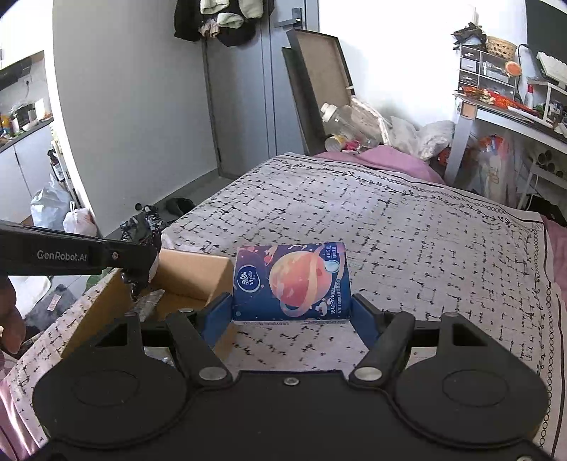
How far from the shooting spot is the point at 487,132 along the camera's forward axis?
0.76 metres

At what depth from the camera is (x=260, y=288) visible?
0.14 m

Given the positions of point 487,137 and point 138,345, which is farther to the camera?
point 487,137

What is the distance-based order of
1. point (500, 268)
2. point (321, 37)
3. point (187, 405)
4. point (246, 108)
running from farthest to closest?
point (246, 108) > point (321, 37) > point (500, 268) > point (187, 405)

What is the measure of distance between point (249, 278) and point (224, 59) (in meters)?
1.58

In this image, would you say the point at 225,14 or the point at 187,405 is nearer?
the point at 187,405

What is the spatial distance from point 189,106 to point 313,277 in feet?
5.30

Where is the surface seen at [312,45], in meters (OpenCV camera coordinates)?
(0.076, -0.690, 0.792)

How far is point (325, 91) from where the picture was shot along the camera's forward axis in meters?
0.88

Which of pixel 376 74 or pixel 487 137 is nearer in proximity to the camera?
pixel 487 137

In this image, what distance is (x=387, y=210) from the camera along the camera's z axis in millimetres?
518

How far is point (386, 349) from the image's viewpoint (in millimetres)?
66

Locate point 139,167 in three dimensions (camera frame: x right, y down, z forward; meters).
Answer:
(-0.839, -0.363, 1.255)

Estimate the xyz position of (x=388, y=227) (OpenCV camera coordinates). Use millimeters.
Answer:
(182, -10, 472)

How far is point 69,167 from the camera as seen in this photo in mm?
1006

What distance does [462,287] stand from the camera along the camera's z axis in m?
0.33

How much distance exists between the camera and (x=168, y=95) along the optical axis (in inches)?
48.78

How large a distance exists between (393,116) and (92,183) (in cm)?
142.1

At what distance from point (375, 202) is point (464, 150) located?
35.8 cm

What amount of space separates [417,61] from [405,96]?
17.2 centimetres

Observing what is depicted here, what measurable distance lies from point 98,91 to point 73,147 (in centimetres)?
29.4

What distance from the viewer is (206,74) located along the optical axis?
138.7cm

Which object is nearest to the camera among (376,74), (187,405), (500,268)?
(187,405)
